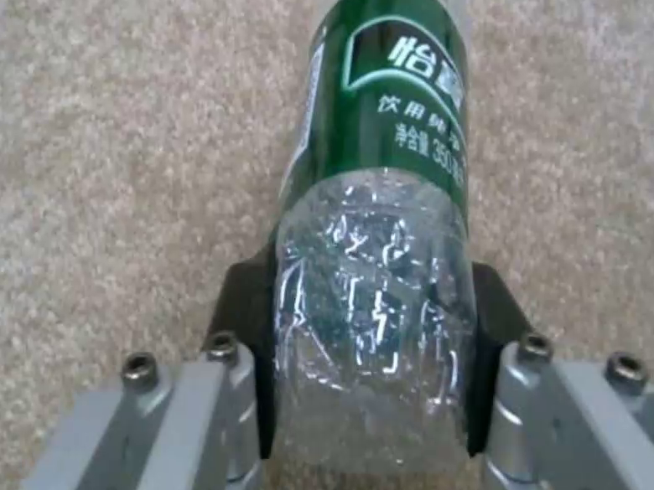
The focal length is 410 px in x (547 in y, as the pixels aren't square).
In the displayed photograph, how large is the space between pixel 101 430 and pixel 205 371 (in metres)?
0.019

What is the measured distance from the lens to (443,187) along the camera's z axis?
0.338ft

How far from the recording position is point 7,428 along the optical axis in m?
0.116

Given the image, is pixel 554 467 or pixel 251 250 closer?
pixel 554 467

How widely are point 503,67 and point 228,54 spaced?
134mm

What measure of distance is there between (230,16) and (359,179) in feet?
0.412

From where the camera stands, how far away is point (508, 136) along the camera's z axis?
0.189 m

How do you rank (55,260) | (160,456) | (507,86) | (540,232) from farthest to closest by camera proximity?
(507,86), (540,232), (55,260), (160,456)

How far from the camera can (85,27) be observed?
17.7 centimetres

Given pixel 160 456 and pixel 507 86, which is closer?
pixel 160 456

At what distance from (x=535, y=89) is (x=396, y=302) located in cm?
15.6

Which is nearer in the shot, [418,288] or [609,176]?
[418,288]

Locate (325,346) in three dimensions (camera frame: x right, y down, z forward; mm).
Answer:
(0, 17, 91)

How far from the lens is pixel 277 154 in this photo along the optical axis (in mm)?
166

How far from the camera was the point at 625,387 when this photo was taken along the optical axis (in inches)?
3.09

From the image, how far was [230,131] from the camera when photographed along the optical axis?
0.168 meters

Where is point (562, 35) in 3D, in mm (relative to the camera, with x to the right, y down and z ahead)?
(125, -84, 221)

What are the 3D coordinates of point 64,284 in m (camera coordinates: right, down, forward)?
(-0.089, 0.010, 0.134)

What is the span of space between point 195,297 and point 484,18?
0.595ft

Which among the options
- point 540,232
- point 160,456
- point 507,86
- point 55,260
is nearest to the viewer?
point 160,456

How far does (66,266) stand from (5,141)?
0.050 m

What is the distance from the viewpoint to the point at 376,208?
9.7cm

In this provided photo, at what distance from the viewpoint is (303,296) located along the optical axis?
9.5 centimetres
